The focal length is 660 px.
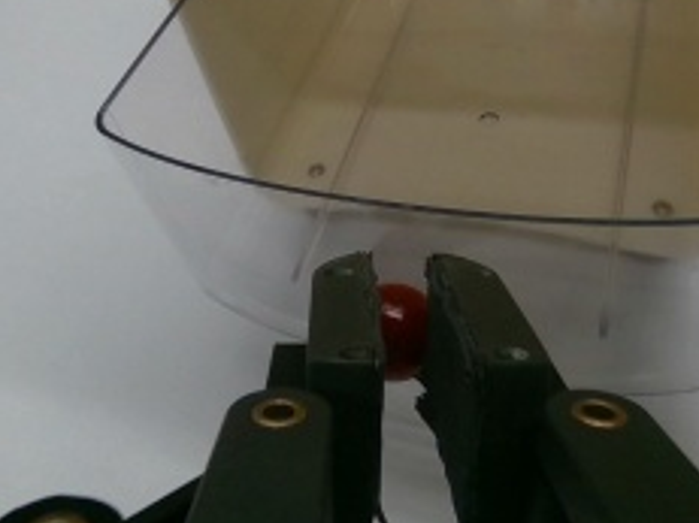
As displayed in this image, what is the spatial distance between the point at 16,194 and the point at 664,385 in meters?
0.223

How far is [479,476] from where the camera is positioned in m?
0.079

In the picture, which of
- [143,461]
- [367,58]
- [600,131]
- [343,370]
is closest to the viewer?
[343,370]

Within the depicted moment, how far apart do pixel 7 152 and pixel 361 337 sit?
0.743 feet

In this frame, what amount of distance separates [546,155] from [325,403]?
144 millimetres

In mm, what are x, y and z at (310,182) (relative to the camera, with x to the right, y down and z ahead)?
(-12, -24, 200)

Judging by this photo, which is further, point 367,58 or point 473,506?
point 367,58

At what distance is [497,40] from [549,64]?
0.022m

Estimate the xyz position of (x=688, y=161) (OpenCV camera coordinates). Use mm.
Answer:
(96, -28, 187)

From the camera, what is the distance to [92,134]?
0.254 m

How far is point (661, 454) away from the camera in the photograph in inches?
2.57

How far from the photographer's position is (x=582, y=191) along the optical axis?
0.609 ft

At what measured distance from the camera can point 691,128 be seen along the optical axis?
0.194 meters

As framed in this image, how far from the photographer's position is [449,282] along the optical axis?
9.9 cm

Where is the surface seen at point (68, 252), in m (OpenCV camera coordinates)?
(-0.095, -0.003, 0.220)

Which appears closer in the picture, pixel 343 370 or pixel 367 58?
pixel 343 370

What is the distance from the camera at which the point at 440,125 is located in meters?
0.209

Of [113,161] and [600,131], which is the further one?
[113,161]

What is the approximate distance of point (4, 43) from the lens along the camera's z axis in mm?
305

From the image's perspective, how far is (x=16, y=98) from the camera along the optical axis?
0.911ft

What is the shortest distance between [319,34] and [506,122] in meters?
0.076

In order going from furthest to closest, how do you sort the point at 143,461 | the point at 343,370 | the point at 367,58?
1. the point at 367,58
2. the point at 143,461
3. the point at 343,370

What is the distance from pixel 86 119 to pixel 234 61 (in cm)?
10.7
